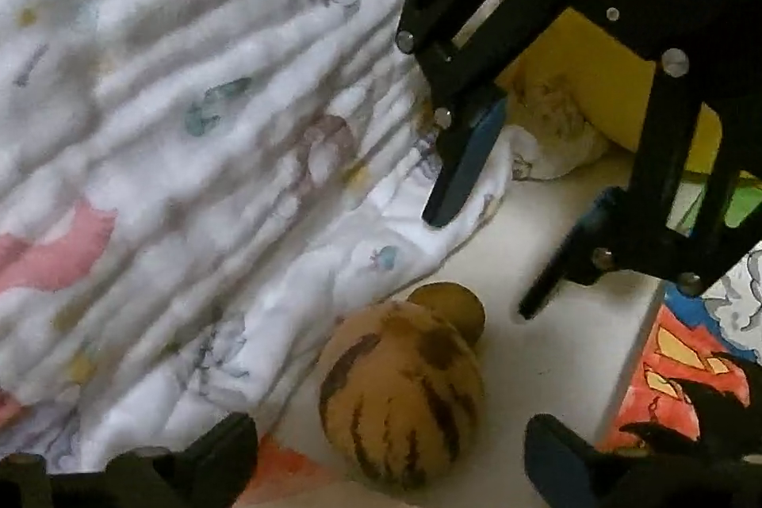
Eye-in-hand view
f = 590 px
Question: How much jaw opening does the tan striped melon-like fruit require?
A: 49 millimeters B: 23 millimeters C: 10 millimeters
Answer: A

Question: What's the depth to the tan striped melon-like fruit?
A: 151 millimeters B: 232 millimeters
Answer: A

